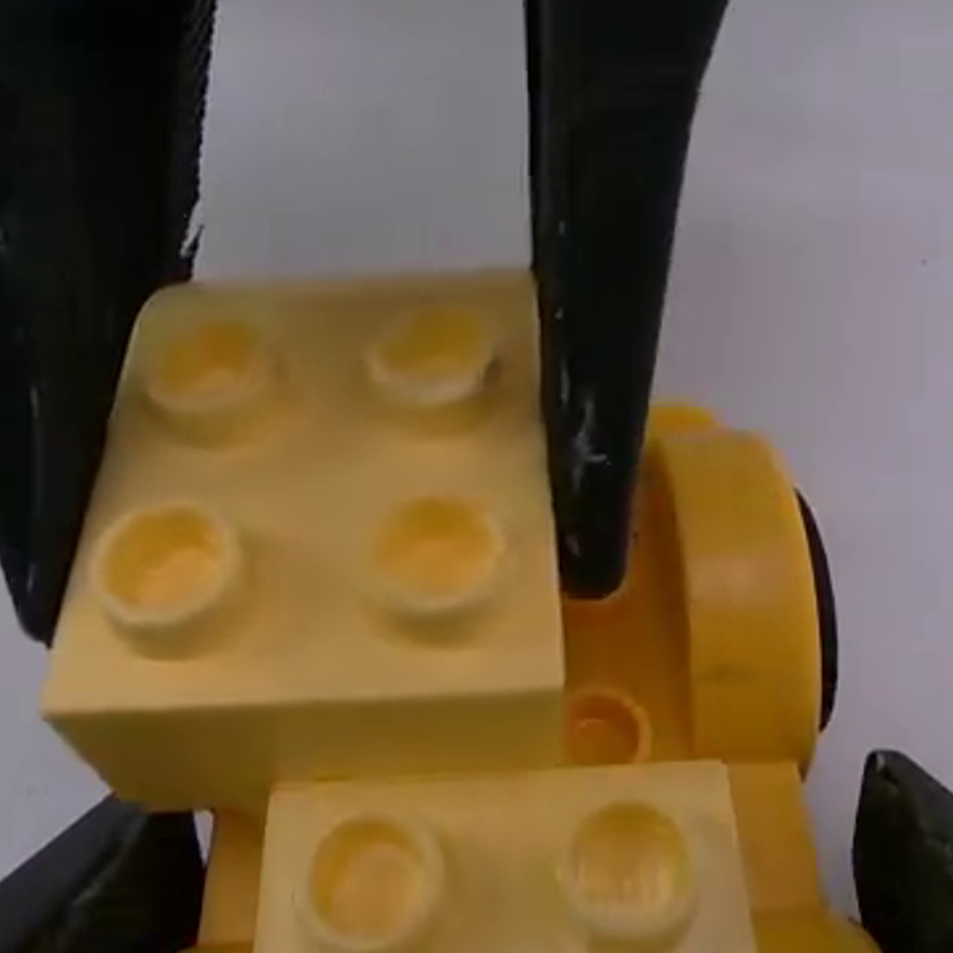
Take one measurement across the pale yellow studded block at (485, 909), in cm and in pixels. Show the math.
Physical size ~ 3.1 cm
Opposite edges: (258, 909), (749, 909)
Size in pixels = 749 - 258 = 491 px
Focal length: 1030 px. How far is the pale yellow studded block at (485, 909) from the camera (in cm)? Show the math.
Depth = focal length * physical size / size in pixels = 1030 * 3.1 / 491 = 6.5 cm
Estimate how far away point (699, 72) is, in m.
0.06
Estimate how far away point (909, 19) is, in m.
0.20
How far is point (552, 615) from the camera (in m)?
0.07
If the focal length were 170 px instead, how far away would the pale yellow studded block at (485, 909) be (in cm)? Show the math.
Depth = focal length * physical size / size in pixels = 170 * 3.1 / 491 = 1.1 cm
